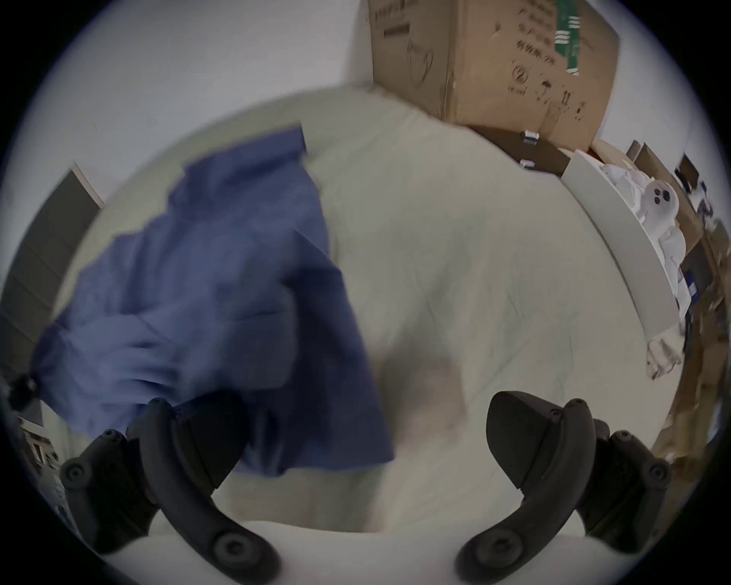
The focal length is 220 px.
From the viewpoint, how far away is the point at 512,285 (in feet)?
0.45

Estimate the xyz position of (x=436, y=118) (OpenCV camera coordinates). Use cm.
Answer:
(13.4, -33.0, 30.9)

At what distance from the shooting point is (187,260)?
113 mm

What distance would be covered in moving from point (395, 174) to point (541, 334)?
19.8 centimetres

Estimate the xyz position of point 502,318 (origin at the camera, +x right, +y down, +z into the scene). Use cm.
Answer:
(9.3, 1.7, 12.7)

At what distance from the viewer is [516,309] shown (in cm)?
13.0

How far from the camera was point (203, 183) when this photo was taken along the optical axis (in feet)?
0.58

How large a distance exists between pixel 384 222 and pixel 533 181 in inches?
9.35

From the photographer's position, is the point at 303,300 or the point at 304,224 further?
the point at 304,224

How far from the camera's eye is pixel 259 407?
7.8 cm

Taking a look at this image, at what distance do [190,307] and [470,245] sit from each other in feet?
0.64

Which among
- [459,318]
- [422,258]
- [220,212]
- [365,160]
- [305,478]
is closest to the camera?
[305,478]

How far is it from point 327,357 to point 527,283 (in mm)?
156

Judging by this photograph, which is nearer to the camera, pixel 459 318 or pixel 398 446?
pixel 398 446

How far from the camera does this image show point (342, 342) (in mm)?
113

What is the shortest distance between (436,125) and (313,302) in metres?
0.37

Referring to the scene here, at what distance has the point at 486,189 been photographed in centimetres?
19.3

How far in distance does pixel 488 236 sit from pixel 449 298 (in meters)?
0.07

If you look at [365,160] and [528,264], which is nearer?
[528,264]

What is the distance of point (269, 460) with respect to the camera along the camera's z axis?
0.220 feet

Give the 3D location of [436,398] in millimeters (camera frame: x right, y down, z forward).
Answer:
(40, 59, 108)

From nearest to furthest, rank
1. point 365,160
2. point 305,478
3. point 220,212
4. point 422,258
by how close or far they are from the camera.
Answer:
point 305,478 < point 422,258 < point 220,212 < point 365,160

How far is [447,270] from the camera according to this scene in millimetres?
146
